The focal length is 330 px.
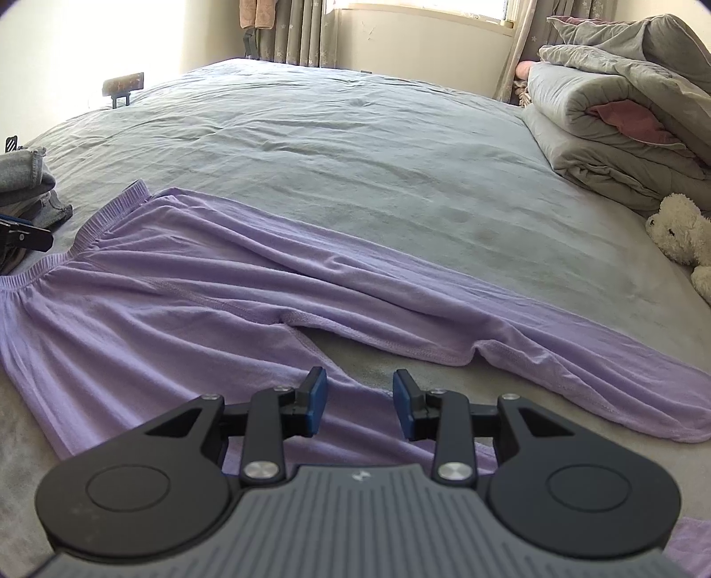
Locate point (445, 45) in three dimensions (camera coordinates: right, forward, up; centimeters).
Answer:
(60.3, 174.2, 172.7)

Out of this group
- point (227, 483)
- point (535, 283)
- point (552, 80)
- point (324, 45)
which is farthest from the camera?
point (324, 45)

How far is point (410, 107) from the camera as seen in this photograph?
2.408 ft

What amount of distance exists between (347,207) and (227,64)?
1515 mm

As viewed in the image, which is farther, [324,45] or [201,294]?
[324,45]

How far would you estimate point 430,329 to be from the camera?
0.211m

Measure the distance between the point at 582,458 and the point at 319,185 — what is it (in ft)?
1.185

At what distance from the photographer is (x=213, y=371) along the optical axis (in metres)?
0.174

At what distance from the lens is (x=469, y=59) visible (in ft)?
5.749

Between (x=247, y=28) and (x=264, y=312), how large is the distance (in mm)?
2553

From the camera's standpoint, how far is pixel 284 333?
193 millimetres

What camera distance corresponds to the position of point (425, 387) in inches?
7.31

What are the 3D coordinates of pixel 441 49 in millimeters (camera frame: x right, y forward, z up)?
(582, 1774, 1705)

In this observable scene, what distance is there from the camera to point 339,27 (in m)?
1.855

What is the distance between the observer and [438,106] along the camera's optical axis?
79.4 centimetres

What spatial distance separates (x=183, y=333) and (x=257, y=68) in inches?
58.56

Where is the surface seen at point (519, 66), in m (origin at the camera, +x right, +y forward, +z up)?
(1.005, 1.509, 1.422)

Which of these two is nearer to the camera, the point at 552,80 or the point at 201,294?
the point at 201,294

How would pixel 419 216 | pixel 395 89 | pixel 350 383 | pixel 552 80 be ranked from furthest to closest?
pixel 395 89
pixel 552 80
pixel 419 216
pixel 350 383

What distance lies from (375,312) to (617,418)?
0.645 ft

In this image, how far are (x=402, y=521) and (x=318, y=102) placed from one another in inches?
32.16

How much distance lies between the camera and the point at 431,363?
0.654 ft

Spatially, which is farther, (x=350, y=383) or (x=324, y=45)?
(x=324, y=45)
